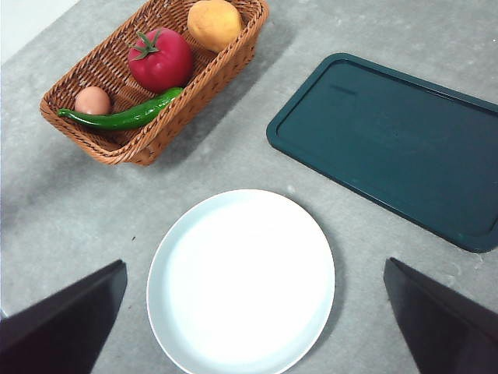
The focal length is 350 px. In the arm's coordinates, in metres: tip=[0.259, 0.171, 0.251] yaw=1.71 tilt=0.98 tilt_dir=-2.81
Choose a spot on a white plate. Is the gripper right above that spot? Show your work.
White plate: pixel (240, 280)
Spot straight below the gripper: (322, 360)
Error right in the picture ≈ -0.072 m
Error up in the picture ≈ 0.071 m
Picture right, in the arm's axes = (cos(yaw), sin(yaw)) = (cos(1.71), sin(1.71)) = (-0.139, 0.990)
Picture up, in the arm's axes = (-sin(yaw), cos(yaw)) = (-0.990, -0.139)
Move = error right × picture right + error up × picture up = -0.072 × (-0.139, 0.990) + 0.071 × (-0.990, -0.139) = (-0.060, -0.081) m
Goal = tip + move = (0.259, 0.171) + (-0.060, -0.081) = (0.199, 0.090) m
Length of the move = √((-0.060)² + (-0.081)²) = 0.101 m
Lined up (within 0.02 m)? 0.101 ≥ 0.02, so no
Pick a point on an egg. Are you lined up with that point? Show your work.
Egg: pixel (92, 100)
Spot straight below the gripper: (322, 360)
Error right in the picture ≈ -0.265 m
Error up in the picture ≈ 0.307 m
Picture right, in the arm's axes = (cos(yaw), sin(yaw)) = (cos(1.71), sin(1.71)) = (-0.139, 0.990)
Picture up, in the arm's axes = (-sin(yaw), cos(yaw)) = (-0.990, -0.139)
Move = error right × picture right + error up × picture up = -0.265 × (-0.139, 0.990) + 0.307 × (-0.990, -0.139) = (-0.267, -0.305) m
Goal = tip + move = (0.259, 0.171) + (-0.267, -0.305) = (-0.008, -0.134) m
Length of the move = √((-0.267)² + (-0.305)²) = 0.405 m
Lined up (within 0.02 m)? 0.405 ≥ 0.02, so no
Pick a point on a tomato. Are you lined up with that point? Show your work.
Tomato: pixel (161, 59)
Spot straight below the gripper: (322, 360)
Error right in the picture ≈ -0.156 m
Error up in the picture ≈ 0.327 m
Picture right, in the arm's axes = (cos(yaw), sin(yaw)) = (cos(1.71), sin(1.71)) = (-0.139, 0.990)
Picture up, in the arm's axes = (-sin(yaw), cos(yaw)) = (-0.990, -0.139)
Move = error right × picture right + error up × picture up = -0.156 × (-0.139, 0.990) + 0.327 × (-0.990, -0.139) = (-0.302, -0.200) m
Goal = tip + move = (0.259, 0.171) + (-0.302, -0.200) = (-0.043, -0.029) m
Length of the move = √((-0.302)² + (-0.200)²) = 0.362 m
Lined up (within 0.02 m)? 0.362 ≥ 0.02, so no
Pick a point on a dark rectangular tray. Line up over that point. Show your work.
Dark rectangular tray: pixel (388, 143)
Spot straight below the gripper: (322, 360)
Error right in the picture ≈ 0.093 m
Error up in the picture ≈ 0.210 m
Picture right, in the arm's axes = (cos(yaw), sin(yaw)) = (cos(1.71), sin(1.71)) = (-0.139, 0.990)
Picture up, in the arm's axes = (-sin(yaw), cos(yaw)) = (-0.990, -0.139)
Move = error right × picture right + error up × picture up = 0.093 × (-0.139, 0.990) + 0.210 × (-0.990, -0.139) = (-0.221, 0.063) m
Goal = tip + move = (0.259, 0.171) + (-0.221, 0.063) = (0.038, 0.234) m
Length of the move = √((-0.221)² + 0.063²) = 0.230 m
Already lined up (within 0.02 m)? 0.230 ≥ 0.02, so no
